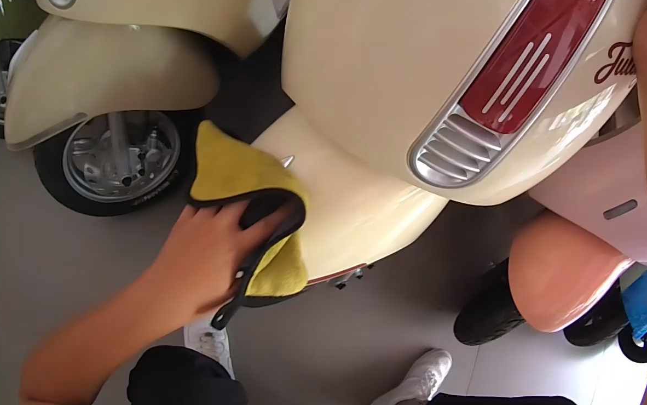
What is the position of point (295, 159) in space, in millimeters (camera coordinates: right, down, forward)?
(-32, -48, 380)

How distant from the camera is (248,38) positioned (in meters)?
0.52

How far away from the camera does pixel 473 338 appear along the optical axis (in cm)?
67.9

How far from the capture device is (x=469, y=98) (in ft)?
0.76

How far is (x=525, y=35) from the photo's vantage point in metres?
0.18

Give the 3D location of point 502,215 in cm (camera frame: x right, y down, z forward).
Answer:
(50.6, 4.2, 86.5)

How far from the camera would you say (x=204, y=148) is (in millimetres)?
390

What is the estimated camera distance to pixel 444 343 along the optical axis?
0.84 m

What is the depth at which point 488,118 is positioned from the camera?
235mm

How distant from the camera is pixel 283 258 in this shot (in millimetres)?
333

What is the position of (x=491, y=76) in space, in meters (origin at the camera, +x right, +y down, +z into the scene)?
(0.120, -0.093, 0.211)

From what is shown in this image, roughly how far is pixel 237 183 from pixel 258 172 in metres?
0.03

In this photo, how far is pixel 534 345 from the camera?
88.1cm

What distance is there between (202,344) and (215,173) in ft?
1.64
